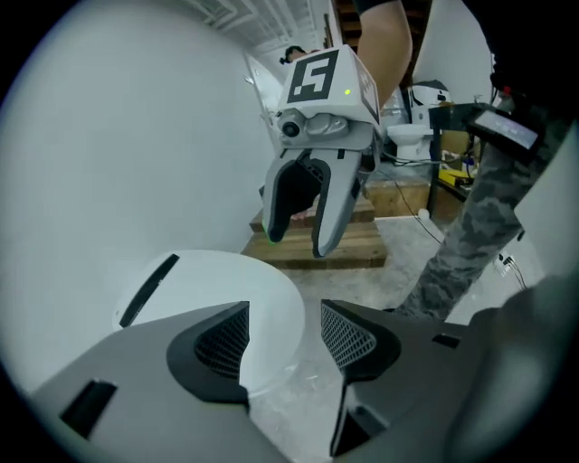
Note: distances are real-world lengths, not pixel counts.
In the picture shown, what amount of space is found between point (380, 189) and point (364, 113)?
3.743ft

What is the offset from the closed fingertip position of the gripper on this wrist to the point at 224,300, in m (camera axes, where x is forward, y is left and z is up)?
(0.189, 0.165, -0.117)

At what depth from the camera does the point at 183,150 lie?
25.13 inches

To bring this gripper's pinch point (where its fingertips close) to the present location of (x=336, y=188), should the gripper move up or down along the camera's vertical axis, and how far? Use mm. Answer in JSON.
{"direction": "up", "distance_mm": 88}

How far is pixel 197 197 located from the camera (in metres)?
0.757

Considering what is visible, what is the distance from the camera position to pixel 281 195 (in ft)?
0.538

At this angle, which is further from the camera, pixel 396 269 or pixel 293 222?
pixel 293 222

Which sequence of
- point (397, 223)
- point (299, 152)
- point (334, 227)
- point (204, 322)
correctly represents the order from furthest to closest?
point (397, 223) → point (299, 152) → point (334, 227) → point (204, 322)

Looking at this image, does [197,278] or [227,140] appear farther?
[227,140]

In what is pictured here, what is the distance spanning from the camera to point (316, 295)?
2.432 ft

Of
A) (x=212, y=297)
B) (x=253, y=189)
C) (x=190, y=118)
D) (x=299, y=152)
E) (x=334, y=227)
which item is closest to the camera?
(x=334, y=227)

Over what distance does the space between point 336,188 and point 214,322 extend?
5.06 inches

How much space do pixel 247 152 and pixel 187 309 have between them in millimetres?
1429

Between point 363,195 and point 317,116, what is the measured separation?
117.7 centimetres

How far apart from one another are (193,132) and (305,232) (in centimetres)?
110.2

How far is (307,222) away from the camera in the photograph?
1.111m

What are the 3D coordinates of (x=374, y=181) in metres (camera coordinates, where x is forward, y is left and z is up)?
(1.048, -0.748, 0.445)

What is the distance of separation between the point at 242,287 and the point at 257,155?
1540 millimetres

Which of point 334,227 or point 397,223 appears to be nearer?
point 334,227

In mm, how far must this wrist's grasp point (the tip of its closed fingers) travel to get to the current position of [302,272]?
823

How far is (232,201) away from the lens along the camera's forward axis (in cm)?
105.9

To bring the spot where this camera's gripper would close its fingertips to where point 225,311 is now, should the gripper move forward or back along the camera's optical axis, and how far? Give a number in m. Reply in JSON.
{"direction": "back", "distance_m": 0.024}

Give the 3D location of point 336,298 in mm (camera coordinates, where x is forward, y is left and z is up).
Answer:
(685, -259, -368)

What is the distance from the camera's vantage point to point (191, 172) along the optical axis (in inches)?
27.78

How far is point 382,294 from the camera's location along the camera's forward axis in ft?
2.036

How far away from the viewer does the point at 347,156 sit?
100mm

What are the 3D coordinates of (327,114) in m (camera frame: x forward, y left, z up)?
(0.096, -0.034, 0.104)
